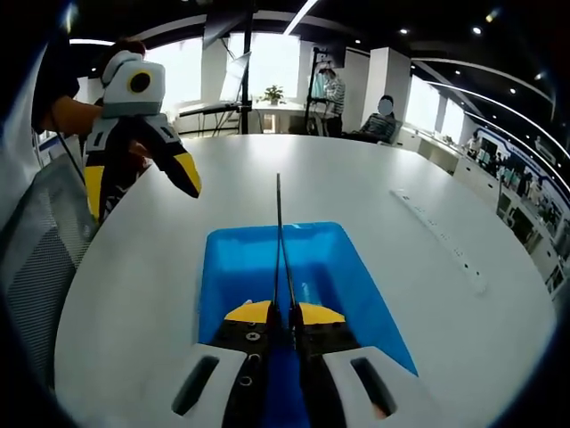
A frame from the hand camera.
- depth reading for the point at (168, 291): 15.2cm
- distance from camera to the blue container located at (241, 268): 17.5cm
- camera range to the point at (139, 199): 27.3cm
